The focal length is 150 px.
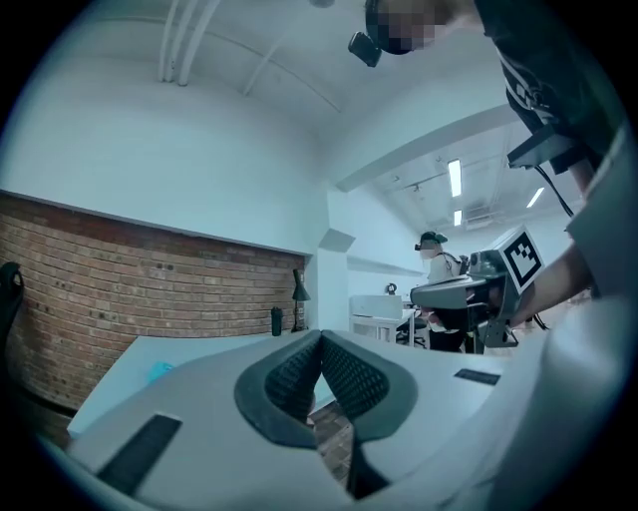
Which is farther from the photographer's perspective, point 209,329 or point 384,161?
point 384,161

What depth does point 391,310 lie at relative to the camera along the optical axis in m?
1.397

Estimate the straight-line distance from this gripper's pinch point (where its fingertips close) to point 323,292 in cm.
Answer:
121.6

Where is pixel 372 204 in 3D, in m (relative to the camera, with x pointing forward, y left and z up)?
(2.556, -0.986, 0.869)

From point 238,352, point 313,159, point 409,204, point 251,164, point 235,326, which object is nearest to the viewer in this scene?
point 238,352

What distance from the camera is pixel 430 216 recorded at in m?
3.993

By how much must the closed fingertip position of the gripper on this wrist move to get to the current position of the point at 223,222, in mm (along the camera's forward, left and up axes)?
(774, 620, 251)

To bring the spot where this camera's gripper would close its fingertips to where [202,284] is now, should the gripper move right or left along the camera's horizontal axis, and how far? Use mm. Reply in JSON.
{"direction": "left", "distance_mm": 761}

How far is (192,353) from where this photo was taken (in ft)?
1.751

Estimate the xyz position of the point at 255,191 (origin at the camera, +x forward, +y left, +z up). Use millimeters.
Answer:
(1076, 480, 476)

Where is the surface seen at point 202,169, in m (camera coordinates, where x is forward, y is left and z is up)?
(0.812, 0.790, 0.574)

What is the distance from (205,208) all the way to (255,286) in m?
0.659

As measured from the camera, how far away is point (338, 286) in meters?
1.425

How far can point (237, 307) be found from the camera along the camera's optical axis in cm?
96.6

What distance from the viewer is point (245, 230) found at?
0.979 m

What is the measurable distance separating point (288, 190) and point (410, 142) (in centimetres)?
108.4

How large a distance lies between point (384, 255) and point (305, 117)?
7.805 ft

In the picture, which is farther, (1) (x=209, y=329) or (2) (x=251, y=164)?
(2) (x=251, y=164)

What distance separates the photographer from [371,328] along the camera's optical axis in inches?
79.88

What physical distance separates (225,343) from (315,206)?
1.331 m

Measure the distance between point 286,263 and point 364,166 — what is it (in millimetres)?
1116

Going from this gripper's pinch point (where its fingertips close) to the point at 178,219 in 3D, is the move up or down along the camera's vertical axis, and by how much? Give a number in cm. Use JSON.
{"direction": "up", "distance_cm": 24.9}

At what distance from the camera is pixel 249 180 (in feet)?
3.457

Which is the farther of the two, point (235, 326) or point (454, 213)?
point (454, 213)

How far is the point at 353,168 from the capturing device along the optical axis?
1.297 metres

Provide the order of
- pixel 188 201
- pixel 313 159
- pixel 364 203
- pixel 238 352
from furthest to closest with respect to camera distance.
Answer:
pixel 364 203 → pixel 313 159 → pixel 188 201 → pixel 238 352

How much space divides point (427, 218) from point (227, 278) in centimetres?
533.5
